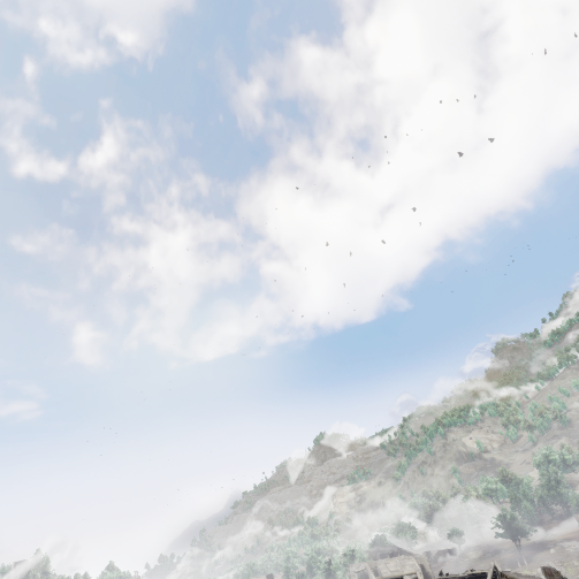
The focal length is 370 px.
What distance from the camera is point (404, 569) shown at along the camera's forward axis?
185 feet

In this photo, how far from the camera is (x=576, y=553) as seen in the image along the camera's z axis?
78.6 metres

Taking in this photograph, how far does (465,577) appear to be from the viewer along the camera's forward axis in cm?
4713

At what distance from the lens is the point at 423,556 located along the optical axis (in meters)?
59.8

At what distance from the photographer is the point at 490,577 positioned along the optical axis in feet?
148
